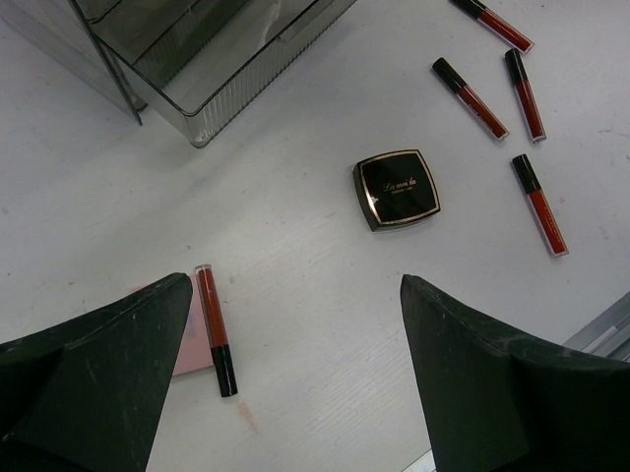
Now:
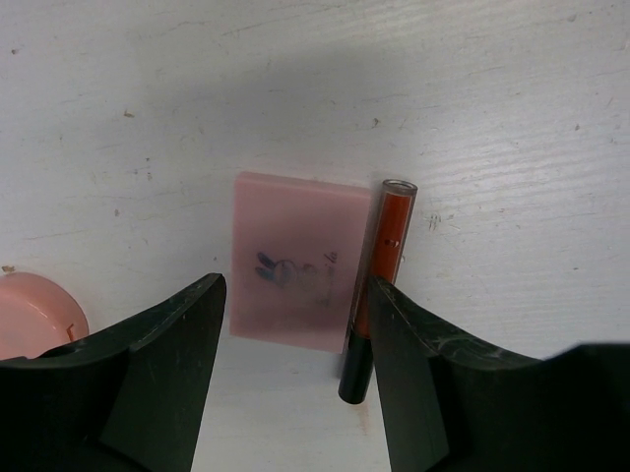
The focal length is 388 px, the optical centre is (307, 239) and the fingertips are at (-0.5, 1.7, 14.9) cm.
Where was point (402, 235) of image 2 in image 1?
[212, 286]
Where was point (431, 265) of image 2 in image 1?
[240, 300]
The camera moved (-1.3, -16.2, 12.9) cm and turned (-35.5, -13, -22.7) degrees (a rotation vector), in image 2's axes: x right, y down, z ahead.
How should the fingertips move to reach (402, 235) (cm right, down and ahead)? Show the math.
Match in image 1: (212, 286)
Lens distortion: small
Corrected for the turn = (212, 286) rotated by (35.5, 13, 22.7) degrees = (336, 7)
Shift in y = 7 − 235 = -228 px
Pixels from centre = 7 − 239 = -232 px
Depth = (focal length × move down − pixels from centre × move ahead) ÷ shift = (388 × (-16.2) − (-232) × 12.9) ÷ (-228) = (-6285.6 − (-2992.8)) ÷ (-228) = -3292.8 ÷ (-228) = 14.4 cm
Right of the camera = (x − centre x) × depth ÷ focal length = (402 − 307) × 14.4 ÷ 388 = 3.5 cm
Down from the camera = (y − centre y) × depth ÷ focal length = (235 − 239) × 14.4 ÷ 388 = -0.1 cm
Offset = (right, down, depth) − fingertips = (3.5, -0.1, 14.4) − (-0.5, 1.7, 14.9) = (4.0, -1.8, -0.5) cm
Would closing now pinch that exact spot? maybe
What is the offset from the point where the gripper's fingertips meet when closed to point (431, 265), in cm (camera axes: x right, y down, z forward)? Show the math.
Match in image 1: (240, 300)
Lens distortion: small
Corrected for the turn = (240, 300) rotated by (35.5, 13, 22.7) degrees = (359, 35)
Shift in y = 35 − 265 = -230 px
Pixels from centre = 35 − 239 = -204 px
Depth = (focal length × move down − pixels from centre × move ahead) ÷ shift = (388 × (-16.2) − (-204) × 12.9) ÷ (-230) = (-6285.6 − (-2631.6)) ÷ (-230) = -3654 ÷ (-230) = 15.9 cm
Right of the camera = (x − centre x) × depth ÷ focal length = (431 − 307) × 15.9 ÷ 388 = 5.1 cm
Down from the camera = (y − centre y) × depth ÷ focal length = (265 − 239) × 15.9 ÷ 388 = 1.1 cm
Offset = (right, down, depth) − fingertips = (5.1, 1.1, 15.9) − (-0.5, 1.7, 14.9) = (5.6, -0.6, 1.0) cm
Would closing now pinch that exact spot? no
